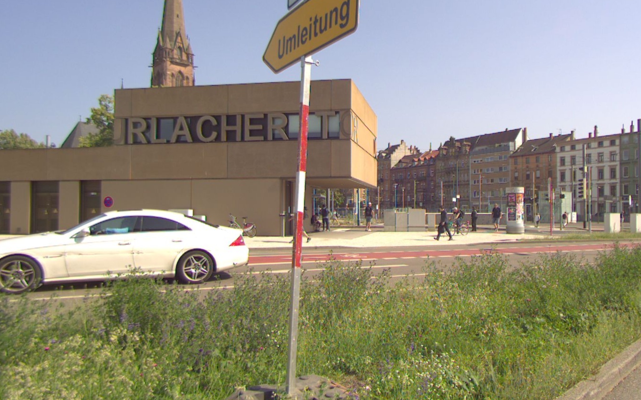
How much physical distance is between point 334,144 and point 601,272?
1721 centimetres

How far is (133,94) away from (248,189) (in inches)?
318

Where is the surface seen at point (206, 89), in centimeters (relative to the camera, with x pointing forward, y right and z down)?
(2485, -578, -546)

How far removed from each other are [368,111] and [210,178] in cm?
1061

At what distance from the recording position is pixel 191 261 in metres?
9.67

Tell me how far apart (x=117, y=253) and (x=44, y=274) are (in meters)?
1.14

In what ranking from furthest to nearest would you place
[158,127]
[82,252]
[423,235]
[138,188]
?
[158,127], [138,188], [423,235], [82,252]

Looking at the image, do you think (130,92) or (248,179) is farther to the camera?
(130,92)

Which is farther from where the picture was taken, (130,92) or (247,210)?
(130,92)

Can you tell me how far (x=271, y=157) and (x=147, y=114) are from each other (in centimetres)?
724

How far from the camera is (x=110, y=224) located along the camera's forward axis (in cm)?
908

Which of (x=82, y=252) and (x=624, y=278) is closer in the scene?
(x=624, y=278)

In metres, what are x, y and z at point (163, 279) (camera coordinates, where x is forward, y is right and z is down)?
(9.60, -3.05, 1.50)

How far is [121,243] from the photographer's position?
902 centimetres

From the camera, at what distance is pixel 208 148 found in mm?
24774

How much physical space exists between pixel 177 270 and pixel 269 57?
7121 millimetres

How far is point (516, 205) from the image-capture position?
2802cm

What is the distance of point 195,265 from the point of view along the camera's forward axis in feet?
31.4

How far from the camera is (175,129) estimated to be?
25184mm

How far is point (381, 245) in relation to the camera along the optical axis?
17.6 metres

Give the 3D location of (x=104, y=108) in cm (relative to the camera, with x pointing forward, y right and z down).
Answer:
(7821, -3381, -1390)

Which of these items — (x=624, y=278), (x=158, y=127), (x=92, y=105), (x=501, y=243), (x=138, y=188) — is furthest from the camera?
(x=92, y=105)

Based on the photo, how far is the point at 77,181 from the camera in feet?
88.0
